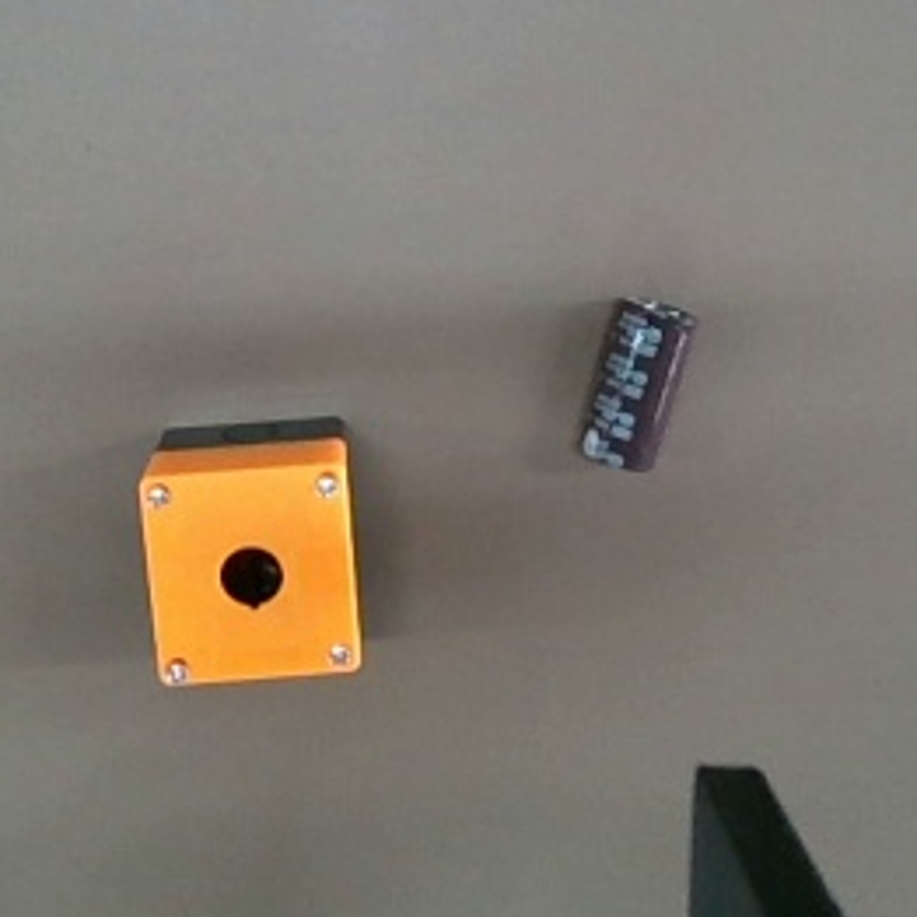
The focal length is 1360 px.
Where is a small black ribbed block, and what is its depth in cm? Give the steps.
Pixel: (638, 383)
Edges: (611, 465), (657, 307)
Span in the image = √((657 − 611)² + (465 − 307)²) = 165 px
Real span ≈ 6.2 cm
Distance = focal length × real span ÷ span in the image = 1360 × 6.2 ÷ 165 = 51.1 cm
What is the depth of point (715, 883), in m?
0.138
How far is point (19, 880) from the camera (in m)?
0.559
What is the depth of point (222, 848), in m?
0.561
